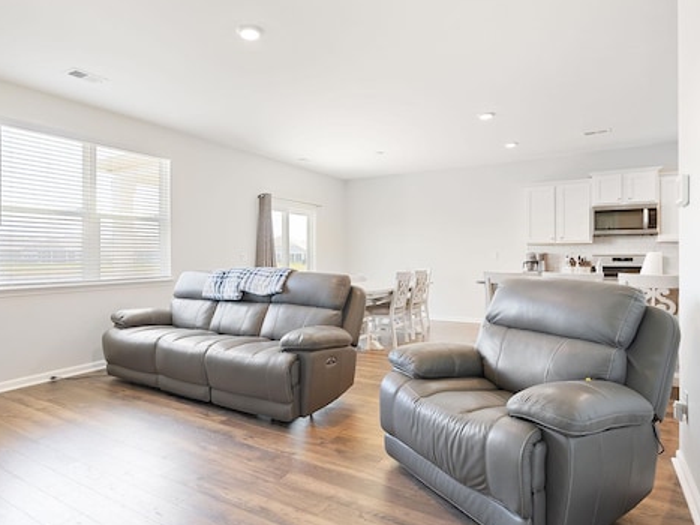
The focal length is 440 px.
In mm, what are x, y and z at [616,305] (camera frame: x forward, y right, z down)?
(2098, 1213, 193)

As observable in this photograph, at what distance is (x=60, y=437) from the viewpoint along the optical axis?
2719mm

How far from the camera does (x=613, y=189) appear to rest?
6386 mm

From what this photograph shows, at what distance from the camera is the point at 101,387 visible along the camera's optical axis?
12.4 feet

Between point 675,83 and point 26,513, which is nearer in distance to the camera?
point 26,513

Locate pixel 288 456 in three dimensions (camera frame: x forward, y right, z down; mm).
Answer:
(2505, -352, 1091)

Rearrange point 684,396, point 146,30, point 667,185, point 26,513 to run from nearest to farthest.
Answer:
point 26,513 → point 684,396 → point 146,30 → point 667,185

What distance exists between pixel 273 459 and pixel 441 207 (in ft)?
20.4

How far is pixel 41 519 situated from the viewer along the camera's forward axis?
187 centimetres

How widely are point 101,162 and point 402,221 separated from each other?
17.2ft

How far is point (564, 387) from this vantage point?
1.75m

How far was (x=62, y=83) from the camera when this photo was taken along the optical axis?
12.2 feet

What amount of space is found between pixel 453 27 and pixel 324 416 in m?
2.79

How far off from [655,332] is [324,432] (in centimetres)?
190

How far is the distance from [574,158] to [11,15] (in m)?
6.94

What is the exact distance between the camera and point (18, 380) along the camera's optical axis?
3.76m

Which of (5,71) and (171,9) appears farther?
(5,71)

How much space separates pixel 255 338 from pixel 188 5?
93.7 inches

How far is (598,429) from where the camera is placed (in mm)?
1628

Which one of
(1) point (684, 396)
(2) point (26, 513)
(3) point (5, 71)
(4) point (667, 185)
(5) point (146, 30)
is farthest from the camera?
(4) point (667, 185)

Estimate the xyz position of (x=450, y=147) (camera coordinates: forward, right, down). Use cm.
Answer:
(628, 139, -161)

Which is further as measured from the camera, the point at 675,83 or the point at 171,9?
the point at 675,83

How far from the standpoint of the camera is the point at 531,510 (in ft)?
5.36
